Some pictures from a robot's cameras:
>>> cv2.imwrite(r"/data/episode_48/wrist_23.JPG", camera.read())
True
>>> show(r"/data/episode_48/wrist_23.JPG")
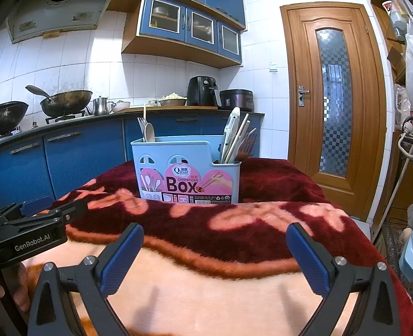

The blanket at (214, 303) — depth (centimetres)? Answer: 10.7 centimeters
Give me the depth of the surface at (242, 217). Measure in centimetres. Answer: 23.6 centimeters
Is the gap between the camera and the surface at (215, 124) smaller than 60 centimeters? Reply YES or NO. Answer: NO
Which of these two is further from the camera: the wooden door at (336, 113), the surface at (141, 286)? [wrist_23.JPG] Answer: the wooden door at (336, 113)
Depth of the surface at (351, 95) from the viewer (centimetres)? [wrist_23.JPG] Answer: 90.2 centimeters
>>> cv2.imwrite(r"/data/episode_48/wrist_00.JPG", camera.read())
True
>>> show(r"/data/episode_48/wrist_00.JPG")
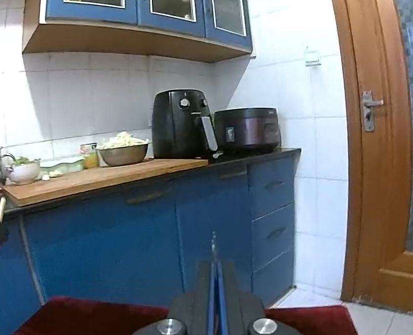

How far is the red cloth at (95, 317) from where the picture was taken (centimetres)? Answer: 45.9 centimeters
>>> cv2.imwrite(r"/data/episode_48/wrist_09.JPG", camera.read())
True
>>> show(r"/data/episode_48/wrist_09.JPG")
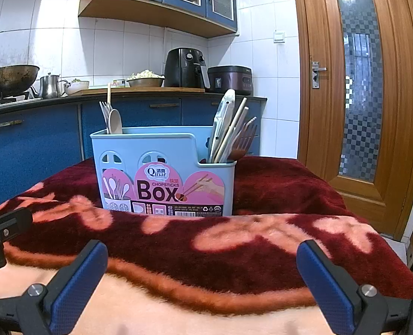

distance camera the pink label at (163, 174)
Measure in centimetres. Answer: 27.4 centimeters
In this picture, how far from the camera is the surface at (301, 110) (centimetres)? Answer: 139.6 centimeters
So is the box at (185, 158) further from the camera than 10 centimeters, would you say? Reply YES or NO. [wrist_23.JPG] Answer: YES
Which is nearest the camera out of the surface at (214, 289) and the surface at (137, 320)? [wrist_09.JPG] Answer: the surface at (137, 320)
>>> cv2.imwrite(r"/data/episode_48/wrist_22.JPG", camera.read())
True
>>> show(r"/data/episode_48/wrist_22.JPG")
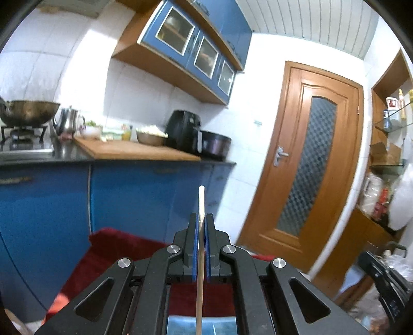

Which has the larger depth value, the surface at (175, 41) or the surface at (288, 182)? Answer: the surface at (288, 182)
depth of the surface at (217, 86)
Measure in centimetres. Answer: 117.7 centimeters
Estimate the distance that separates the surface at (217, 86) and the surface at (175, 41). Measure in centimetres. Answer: 58.3 centimeters
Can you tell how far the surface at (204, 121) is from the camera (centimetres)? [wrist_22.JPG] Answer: 159.8 centimeters
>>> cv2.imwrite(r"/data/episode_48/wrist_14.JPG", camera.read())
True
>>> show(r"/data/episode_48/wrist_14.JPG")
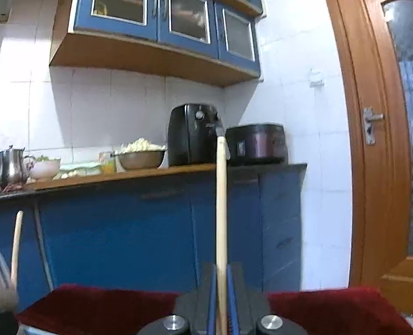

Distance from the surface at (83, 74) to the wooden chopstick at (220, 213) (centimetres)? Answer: 122.5 centimeters
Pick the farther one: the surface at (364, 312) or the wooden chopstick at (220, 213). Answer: the surface at (364, 312)
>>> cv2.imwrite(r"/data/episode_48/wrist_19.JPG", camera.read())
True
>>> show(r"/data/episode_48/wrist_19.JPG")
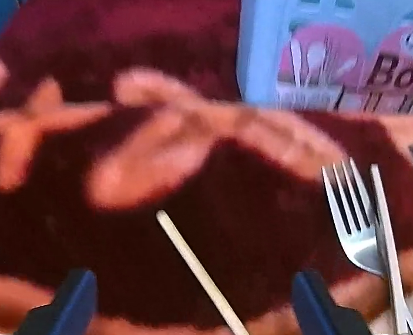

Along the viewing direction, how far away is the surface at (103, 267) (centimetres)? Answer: 14.7 centimeters
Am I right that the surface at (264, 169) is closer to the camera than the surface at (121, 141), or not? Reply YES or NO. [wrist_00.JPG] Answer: NO
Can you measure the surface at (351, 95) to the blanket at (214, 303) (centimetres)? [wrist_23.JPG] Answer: 153.4 centimeters
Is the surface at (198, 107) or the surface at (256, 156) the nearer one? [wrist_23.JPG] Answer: the surface at (198, 107)
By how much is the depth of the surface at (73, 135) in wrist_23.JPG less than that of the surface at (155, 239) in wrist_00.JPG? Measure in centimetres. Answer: 33.0 centimeters
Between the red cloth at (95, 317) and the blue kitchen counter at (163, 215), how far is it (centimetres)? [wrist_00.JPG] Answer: 45.6 centimeters
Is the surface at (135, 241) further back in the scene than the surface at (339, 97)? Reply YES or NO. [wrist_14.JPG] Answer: NO
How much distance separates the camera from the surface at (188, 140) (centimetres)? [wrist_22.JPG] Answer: 108.4 centimeters
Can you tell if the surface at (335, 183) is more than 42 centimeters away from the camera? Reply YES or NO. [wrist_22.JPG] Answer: YES
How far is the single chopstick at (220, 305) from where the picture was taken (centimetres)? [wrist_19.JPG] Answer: 13.5 centimeters
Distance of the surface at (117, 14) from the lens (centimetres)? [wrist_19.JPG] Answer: 29.0 centimeters
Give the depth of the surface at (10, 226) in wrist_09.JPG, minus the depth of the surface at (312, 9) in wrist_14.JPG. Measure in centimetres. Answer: -115.2 centimeters
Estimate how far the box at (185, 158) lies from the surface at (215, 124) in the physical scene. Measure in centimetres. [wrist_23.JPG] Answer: 90.0 centimeters
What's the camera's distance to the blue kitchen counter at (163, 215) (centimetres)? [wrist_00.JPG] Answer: 89.3 centimeters
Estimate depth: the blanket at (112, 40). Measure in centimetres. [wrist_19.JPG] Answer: 26.4 centimeters
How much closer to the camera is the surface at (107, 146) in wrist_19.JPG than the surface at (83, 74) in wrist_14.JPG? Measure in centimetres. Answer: 92.1 centimeters
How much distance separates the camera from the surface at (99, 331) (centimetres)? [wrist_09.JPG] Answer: 11.2 centimeters
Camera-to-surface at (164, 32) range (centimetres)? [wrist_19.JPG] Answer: 27.0 centimeters
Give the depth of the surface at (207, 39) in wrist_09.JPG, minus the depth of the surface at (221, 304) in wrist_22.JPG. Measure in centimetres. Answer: 147.0 centimeters
